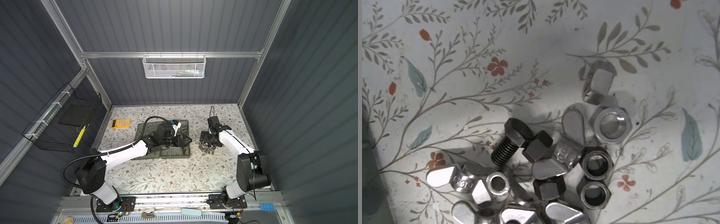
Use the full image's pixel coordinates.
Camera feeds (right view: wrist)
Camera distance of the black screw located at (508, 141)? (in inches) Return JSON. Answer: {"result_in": 5.9}
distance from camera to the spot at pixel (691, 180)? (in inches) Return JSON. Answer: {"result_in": 6.3}
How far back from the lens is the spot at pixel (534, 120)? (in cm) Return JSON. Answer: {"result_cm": 16.3}
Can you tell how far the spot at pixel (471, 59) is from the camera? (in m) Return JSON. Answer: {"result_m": 0.163}
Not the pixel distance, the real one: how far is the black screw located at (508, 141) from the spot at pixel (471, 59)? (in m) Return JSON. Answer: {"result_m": 0.068}
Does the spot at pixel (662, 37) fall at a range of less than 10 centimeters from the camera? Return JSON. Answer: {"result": false}
